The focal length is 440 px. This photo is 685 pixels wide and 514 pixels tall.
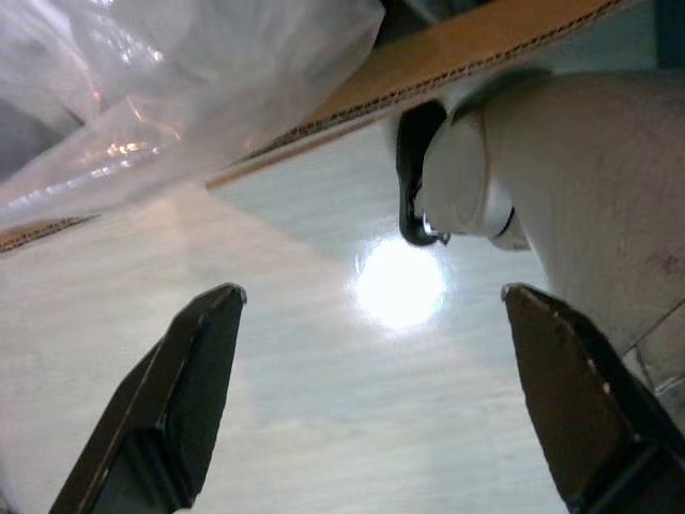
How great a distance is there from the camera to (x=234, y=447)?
2.119 feet

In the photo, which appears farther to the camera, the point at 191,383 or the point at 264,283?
the point at 264,283

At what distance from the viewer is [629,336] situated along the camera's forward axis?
0.341ft

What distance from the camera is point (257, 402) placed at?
0.632m

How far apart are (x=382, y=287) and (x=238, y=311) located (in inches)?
19.85

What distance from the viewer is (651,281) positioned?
108mm

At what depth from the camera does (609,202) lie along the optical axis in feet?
0.440

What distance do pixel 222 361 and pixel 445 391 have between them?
59.7 cm

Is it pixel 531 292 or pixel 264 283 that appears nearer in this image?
pixel 531 292

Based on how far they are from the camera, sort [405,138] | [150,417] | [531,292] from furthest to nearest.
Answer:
[405,138], [531,292], [150,417]

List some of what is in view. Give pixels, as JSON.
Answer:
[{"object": "cardboard box", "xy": [450, 64]}, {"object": "clear plastic bag", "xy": [162, 87]}]

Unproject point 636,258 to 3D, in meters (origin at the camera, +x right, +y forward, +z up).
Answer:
(0.076, 0.113, -0.001)

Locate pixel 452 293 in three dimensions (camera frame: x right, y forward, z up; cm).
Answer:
(14.9, 61.1, -5.5)

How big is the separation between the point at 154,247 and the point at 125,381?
1.861 ft

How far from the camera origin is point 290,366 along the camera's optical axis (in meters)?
0.620

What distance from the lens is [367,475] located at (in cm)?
65.3

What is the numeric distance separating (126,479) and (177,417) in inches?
0.42

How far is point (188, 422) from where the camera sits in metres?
0.075
